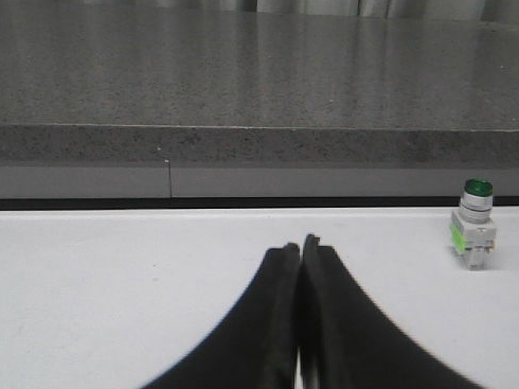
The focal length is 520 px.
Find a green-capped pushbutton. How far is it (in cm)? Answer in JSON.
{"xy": [475, 187], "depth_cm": 46.1}
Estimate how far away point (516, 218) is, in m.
0.571
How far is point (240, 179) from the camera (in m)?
0.556
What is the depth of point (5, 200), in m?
0.541
